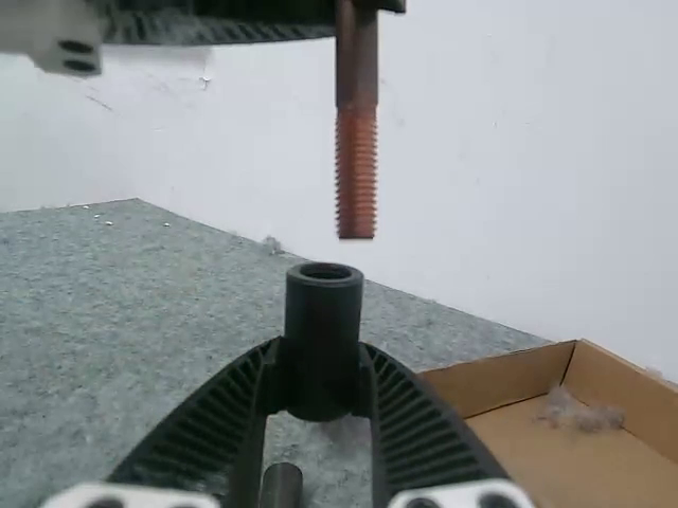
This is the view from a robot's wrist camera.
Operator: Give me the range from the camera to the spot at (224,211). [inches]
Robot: Roughly 26.2 inches from the viewpoint.
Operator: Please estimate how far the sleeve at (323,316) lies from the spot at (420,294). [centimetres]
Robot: roughly 42.7 centimetres
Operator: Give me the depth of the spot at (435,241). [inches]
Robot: About 20.0 inches.
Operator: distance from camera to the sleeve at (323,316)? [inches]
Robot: Maybe 4.5 inches.
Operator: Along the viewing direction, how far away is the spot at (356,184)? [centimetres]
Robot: 11.0 centimetres or so.
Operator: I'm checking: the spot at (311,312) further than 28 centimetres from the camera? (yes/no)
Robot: No.
